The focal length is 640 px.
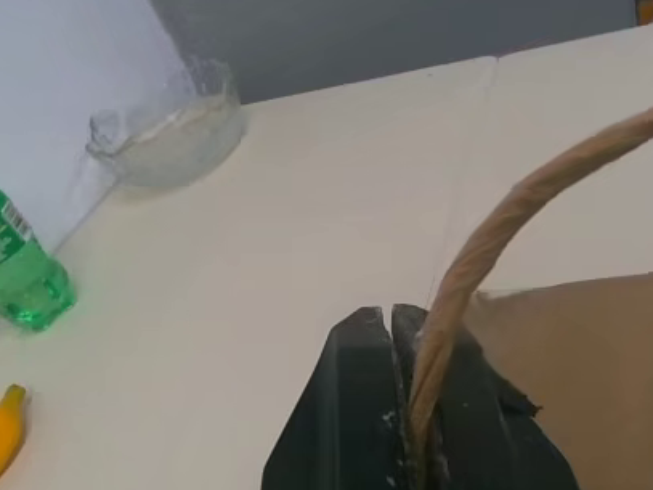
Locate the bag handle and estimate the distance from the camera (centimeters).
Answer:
[583, 163], 6.2 centimeters

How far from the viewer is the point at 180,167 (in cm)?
63.2

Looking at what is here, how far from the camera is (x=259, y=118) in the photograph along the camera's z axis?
70.0 centimetres

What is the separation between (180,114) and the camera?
687 mm

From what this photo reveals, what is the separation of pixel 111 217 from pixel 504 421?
0.624 metres

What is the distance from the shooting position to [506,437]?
0.204ft

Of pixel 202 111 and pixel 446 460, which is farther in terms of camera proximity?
pixel 202 111

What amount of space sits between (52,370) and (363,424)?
464 millimetres

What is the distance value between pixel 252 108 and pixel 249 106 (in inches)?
0.43

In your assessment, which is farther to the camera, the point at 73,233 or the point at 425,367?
the point at 73,233

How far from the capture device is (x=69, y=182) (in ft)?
2.152

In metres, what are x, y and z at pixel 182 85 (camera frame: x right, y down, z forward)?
(-0.168, -0.185, 0.750)

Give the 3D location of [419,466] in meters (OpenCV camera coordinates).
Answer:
(0.009, 0.022, 0.062)

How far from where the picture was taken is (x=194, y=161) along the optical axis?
0.633 metres

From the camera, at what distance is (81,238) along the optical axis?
2.062 feet

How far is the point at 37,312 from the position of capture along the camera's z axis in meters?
0.513
